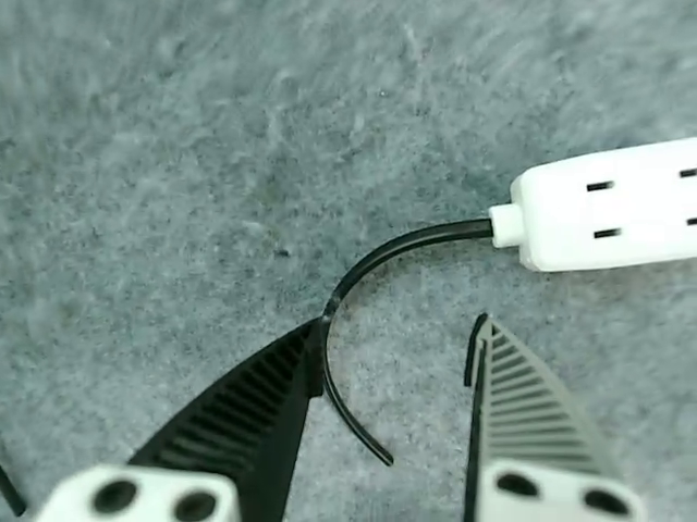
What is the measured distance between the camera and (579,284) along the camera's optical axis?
0.149 metres

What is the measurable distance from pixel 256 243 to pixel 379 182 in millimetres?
42

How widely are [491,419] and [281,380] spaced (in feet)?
0.142

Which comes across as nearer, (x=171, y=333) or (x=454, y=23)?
(x=454, y=23)

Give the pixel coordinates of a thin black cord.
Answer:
(381,251)

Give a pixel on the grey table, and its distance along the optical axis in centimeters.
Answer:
(164, 162), 14.7 centimeters

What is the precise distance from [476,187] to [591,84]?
3.9 cm

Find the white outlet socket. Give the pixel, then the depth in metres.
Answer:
(610, 216), 0.120 metres

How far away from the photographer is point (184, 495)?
0.071 meters

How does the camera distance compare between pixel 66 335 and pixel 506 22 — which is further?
pixel 66 335

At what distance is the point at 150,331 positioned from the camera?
0.166 m

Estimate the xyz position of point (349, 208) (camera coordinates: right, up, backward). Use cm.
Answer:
(0.3, 1.4, -14.6)

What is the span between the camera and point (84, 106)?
14.5cm

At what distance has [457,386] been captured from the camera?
16.4cm

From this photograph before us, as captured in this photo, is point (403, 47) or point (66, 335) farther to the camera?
point (66, 335)

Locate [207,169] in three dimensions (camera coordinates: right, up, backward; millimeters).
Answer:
(-39, 25, -146)

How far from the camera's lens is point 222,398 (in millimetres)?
97

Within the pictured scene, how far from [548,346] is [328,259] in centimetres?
7.5

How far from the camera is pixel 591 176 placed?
11.8 cm

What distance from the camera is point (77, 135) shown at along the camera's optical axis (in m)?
0.148
